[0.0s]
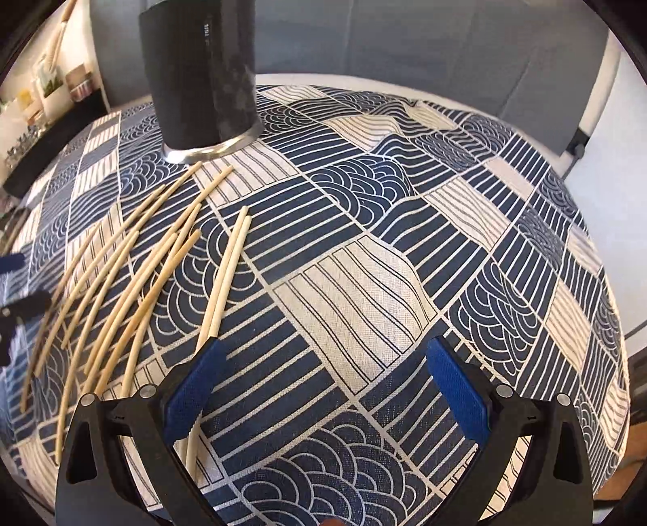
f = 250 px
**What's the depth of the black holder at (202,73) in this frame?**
In this image, the depth of the black holder at (202,73) is roughly 13.1 centimeters.

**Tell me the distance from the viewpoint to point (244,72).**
Looking through the camera, point (244,72) is about 15.9 centimeters away.

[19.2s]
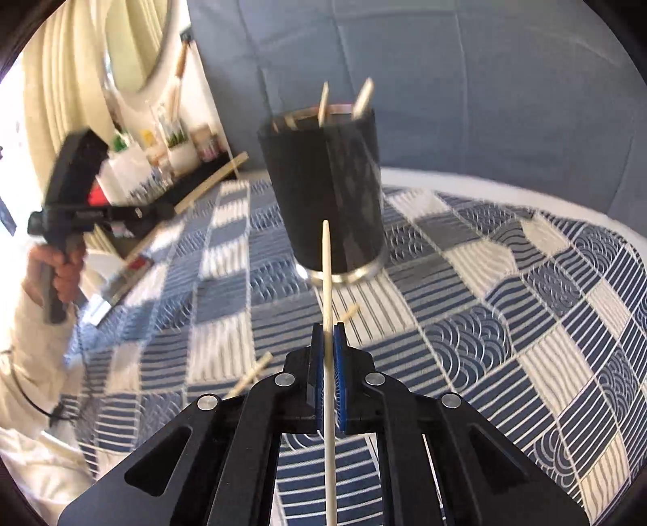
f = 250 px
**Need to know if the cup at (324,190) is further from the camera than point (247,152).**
no

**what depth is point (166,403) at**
The depth of point (166,403) is 17.9 centimeters.

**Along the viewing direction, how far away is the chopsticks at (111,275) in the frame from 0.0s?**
The camera is separated from the chopsticks at (111,275) in the frame from 0.0s by 12.5 centimeters.

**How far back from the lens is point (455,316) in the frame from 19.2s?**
Point (455,316) in the frame from 19.2s sits 20.2 centimeters from the camera.

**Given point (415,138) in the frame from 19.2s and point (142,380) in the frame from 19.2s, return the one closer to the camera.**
Checking point (415,138) in the frame from 19.2s against point (142,380) in the frame from 19.2s, the one with less depth is point (142,380) in the frame from 19.2s.

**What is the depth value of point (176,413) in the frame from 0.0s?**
The camera is separated from point (176,413) in the frame from 0.0s by 6.1 centimeters.

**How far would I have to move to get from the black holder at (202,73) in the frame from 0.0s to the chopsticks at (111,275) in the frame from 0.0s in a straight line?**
A string stretched from the black holder at (202,73) in the frame from 0.0s to the chopsticks at (111,275) in the frame from 0.0s would measure 16.6 centimeters.

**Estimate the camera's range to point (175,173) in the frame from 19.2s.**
The distance from the camera to point (175,173) in the frame from 19.2s is 53.5 centimeters.

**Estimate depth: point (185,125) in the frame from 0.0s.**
Measured from the camera, point (185,125) in the frame from 0.0s is 16.7 centimeters away.

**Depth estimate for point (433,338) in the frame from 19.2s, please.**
The range from the camera to point (433,338) in the frame from 19.2s is 19.1 centimeters.

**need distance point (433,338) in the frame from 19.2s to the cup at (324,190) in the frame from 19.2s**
Point (433,338) in the frame from 19.2s and the cup at (324,190) in the frame from 19.2s are 15.3 centimeters apart.

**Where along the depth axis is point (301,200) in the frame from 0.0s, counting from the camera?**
Point (301,200) in the frame from 0.0s lies at roughly 17.2 centimeters from the camera.

